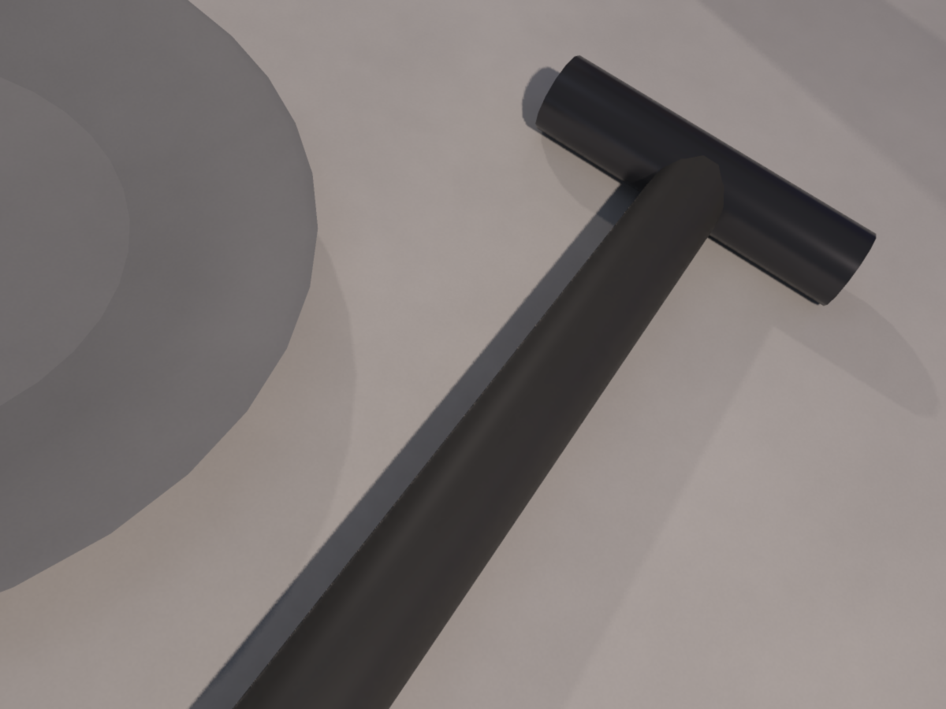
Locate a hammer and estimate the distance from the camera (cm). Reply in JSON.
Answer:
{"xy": [552, 382], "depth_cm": 22.8}

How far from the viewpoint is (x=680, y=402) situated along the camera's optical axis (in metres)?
0.267

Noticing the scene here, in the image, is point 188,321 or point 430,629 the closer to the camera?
point 430,629

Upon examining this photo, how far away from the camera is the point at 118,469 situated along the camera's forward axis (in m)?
0.199

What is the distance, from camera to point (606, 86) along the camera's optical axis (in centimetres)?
29.7

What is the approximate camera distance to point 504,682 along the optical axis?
210 mm

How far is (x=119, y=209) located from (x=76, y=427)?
2.82 inches

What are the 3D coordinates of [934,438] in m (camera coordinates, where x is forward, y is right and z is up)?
(0.282, 0.139, -0.025)

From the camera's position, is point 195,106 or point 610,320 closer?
point 610,320

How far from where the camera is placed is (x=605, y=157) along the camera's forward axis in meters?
0.301

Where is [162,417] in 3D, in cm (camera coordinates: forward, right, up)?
(20.9, -6.9, -1.4)

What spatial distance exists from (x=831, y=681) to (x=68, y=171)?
0.239 metres

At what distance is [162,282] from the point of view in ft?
0.783

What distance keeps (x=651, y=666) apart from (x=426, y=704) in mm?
55

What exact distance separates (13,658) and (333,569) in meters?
0.067

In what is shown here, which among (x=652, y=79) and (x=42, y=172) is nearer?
(x=42, y=172)

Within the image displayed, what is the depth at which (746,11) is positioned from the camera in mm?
390

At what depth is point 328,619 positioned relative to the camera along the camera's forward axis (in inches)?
7.30
